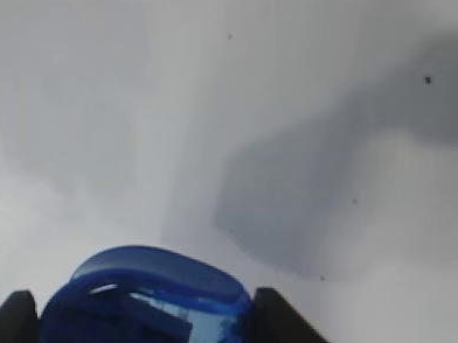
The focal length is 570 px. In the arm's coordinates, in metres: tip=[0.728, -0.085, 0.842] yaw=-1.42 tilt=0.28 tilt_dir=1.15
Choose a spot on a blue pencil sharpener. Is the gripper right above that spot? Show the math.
Blue pencil sharpener: at (140, 338)
Where the gripper would land: (139, 305)
Gap right in the image ~ 0.003 m
Gap up in the image ~ 0.001 m
Image right, in the arm's axes = (cos(yaw), sin(yaw)) = (cos(-1.42), sin(-1.42)) = (0.150, -0.989)
Image up, in the arm's axes = (-sin(yaw), cos(yaw)) = (0.989, 0.150)
Move = gap right * image right + gap up * image up = 0.003 * (0.150, -0.989) + 0.001 * (0.989, 0.150) = (0.001, -0.003) m
Goal = tip + move = (0.728, -0.085) + (0.001, -0.003) = (0.729, -0.088) m
Distance to move = sqrt(0.001**2 + (-0.003)**2) = 0.003 m
Lined up (within 0.02 m)? 0.003 < 0.02, so yes
